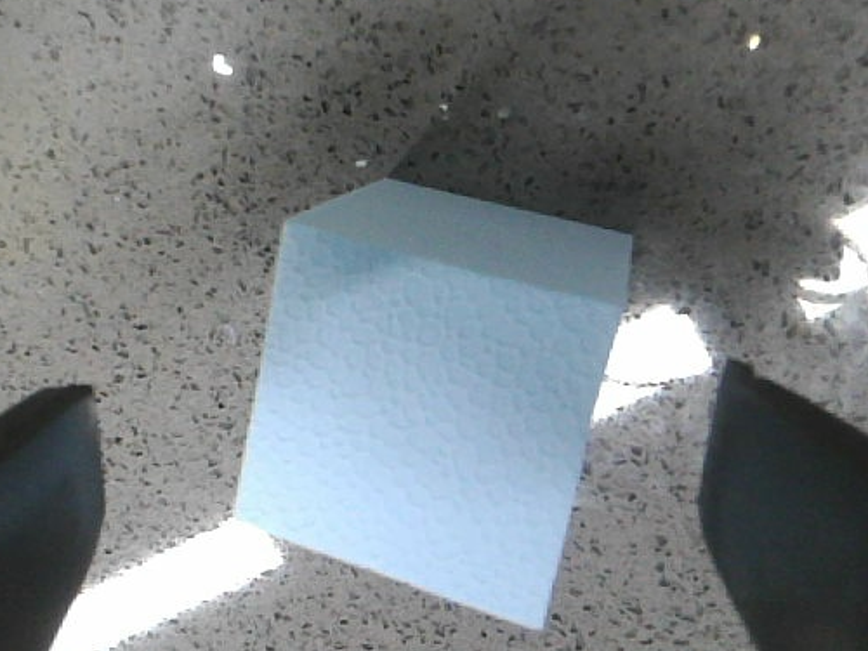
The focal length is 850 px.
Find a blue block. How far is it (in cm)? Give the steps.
Location: (441, 327)
Edge pixels: (264, 351), (585, 432)
Apparent size = sqrt((585 - 264)^2 + (432 - 351)^2) = 331 px
Physical size: about 5.7 cm
Distance from the camera = focal length * physical size / apparent size = 850 * 5.7 / 331 = 14.6 cm
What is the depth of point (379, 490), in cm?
15.1
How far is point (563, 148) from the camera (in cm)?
19.1
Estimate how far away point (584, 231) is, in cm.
18.4
